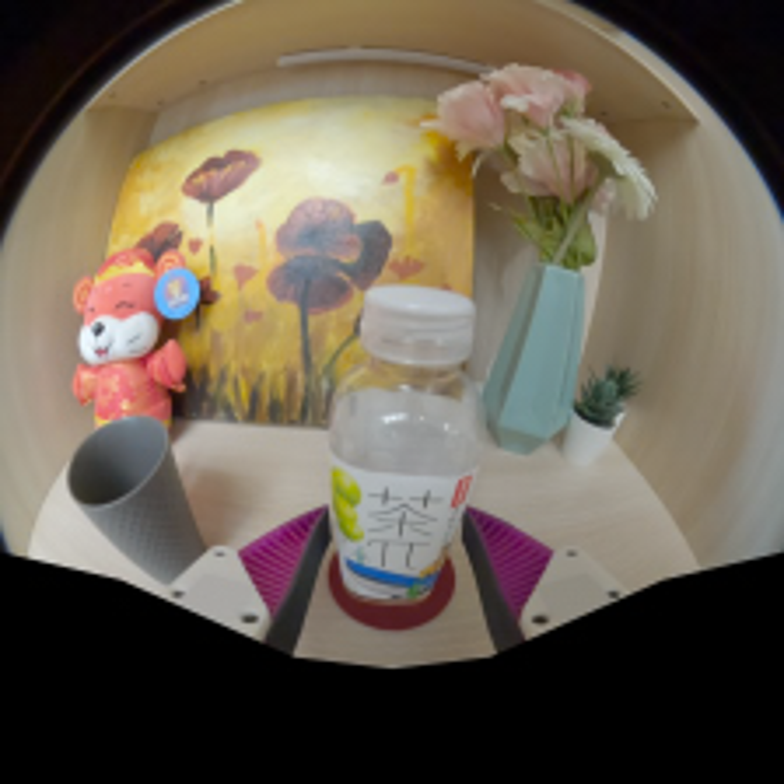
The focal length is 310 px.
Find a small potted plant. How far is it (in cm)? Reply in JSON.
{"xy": [600, 411], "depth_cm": 27.6}
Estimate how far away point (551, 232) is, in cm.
22.6
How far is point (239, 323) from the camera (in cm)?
29.0
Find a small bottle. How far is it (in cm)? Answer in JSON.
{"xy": [407, 425], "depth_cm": 10.2}
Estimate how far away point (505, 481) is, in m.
0.28
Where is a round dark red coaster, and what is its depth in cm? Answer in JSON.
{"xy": [379, 617], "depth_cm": 15.8}
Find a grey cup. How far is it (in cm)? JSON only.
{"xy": [148, 516], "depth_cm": 11.1}
